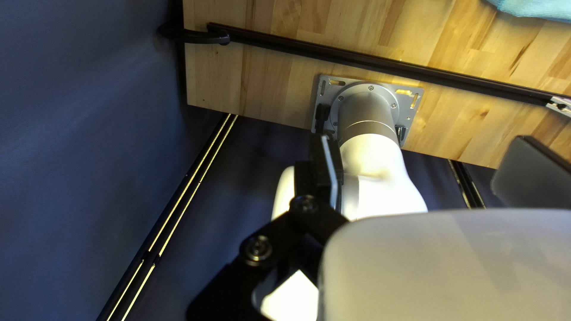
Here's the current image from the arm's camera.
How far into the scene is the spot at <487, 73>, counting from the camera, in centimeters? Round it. It's about 52 cm away.
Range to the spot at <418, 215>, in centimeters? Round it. Looks like 8 cm.
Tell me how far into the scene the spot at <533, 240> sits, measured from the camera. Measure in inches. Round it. Close to 3 in.
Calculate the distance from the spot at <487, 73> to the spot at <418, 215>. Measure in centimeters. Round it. Estimated: 55 cm.
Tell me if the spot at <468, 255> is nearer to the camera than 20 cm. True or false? true
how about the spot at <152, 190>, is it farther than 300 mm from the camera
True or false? true
